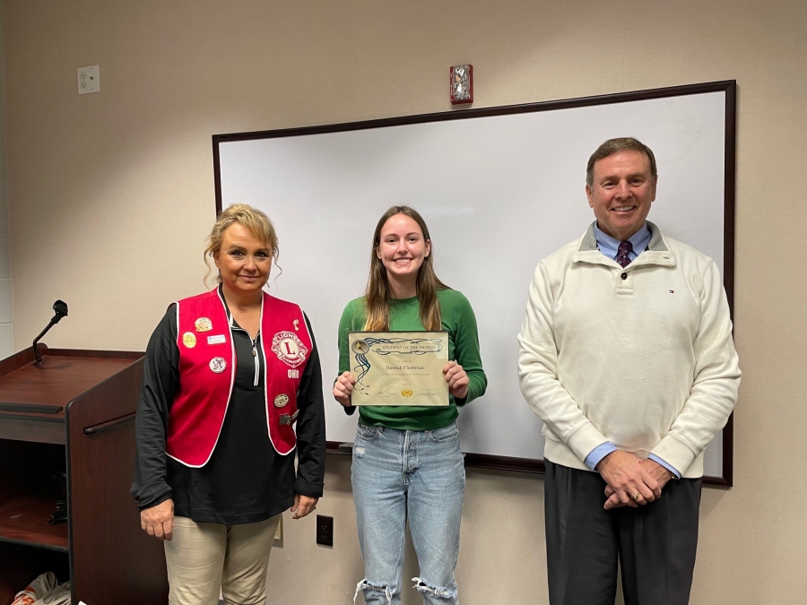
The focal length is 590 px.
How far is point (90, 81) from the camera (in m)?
2.74
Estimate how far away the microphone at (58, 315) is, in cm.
238.7
